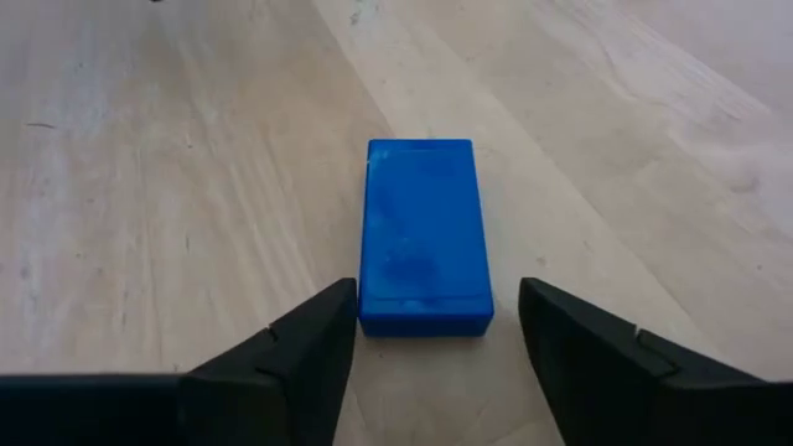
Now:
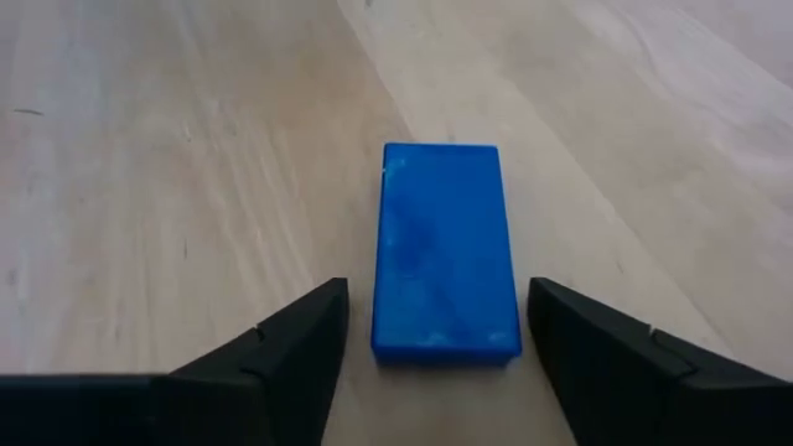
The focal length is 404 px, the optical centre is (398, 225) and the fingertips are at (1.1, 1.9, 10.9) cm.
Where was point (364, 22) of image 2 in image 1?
[350, 38]
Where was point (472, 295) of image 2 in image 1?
[449, 269]
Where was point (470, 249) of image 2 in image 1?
[447, 231]
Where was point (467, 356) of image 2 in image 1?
[447, 322]
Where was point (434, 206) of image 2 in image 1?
[414, 194]
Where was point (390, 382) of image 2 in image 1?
[378, 354]
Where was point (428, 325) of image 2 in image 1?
[409, 294]
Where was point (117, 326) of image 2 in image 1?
[123, 315]
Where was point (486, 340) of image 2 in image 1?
[462, 305]
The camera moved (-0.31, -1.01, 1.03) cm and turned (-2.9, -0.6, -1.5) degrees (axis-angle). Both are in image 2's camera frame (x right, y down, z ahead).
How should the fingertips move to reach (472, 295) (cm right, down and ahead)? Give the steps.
In image 1: (449, 269)
Lens distortion: small
Without the rotation = (449, 269) rotated by (2.9, 0.6, 1.5) degrees = (452, 250)
Shift in y = 250 - 295 = -45 px
Pixels from centre = 250 - 225 = 25 px
Depth = (focal length · move down - pixels from centre · move ahead) / shift = (404 · (-1.01) - 25 · 1.03) / (-45) = (-408.04 - 25.75) / (-45) = -433.79 / (-45) = 9.6 cm
Right of the camera = (x - centre x) · depth / focal length = (472 - 398) · 9.6 / 404 = 1.8 cm
Down from the camera = (y - centre y) · depth / focal length = (295 - 225) · 9.6 / 404 = 1.7 cm
Offset = (right, down, depth) - fingertips = (1.8, 1.7, 9.6) - (1.1, 1.9, 10.9) = (0.7, -0.2, -1.3) cm
If I closed now, would that point be between the fingertips? yes
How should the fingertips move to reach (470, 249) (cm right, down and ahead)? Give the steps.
In image 1: (447, 231)
Lens distortion: small
Without the rotation = (447, 231) rotated by (2.9, 0.6, 1.5) degrees = (451, 212)
Shift in y = 212 - 249 = -37 px
Pixels from centre = 212 - 225 = -13 px
Depth = (focal length · move down - pixels from centre · move ahead) / shift = (404 · (-1.01) - (-13) · 1.03) / (-37) = (-408.04 - (-13.39)) / (-37) = -394.65 / (-37) = 10.7 cm
Right of the camera = (x - centre x) · depth / focal length = (470 - 398) · 10.7 / 404 = 1.9 cm
Down from the camera = (y - centre y) · depth / focal length = (249 - 225) · 10.7 / 404 = 0.6 cm
Offset = (right, down, depth) - fingertips = (1.9, 0.6, 10.7) - (1.1, 1.9, 10.9) = (0.8, -1.3, -0.2) cm
If I closed now, would that point be between the fingertips? maybe
